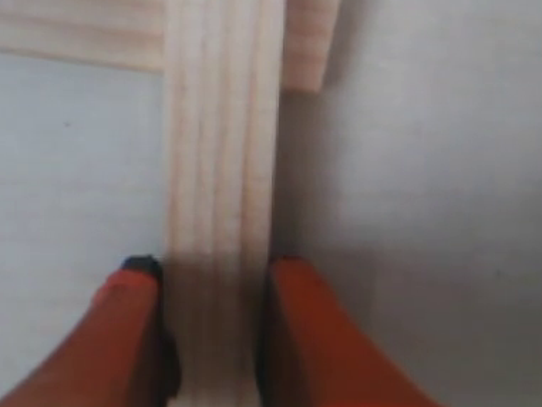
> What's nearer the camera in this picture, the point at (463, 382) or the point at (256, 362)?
The point at (256, 362) is in front.
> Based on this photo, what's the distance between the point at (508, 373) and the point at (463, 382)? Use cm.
Roughly 0.8 centimetres.
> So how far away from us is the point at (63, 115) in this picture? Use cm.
Somewhere near 11.8 centimetres.
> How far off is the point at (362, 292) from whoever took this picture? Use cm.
The depth is 13.1 centimetres.
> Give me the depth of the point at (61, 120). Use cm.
Approximately 11.8 centimetres.
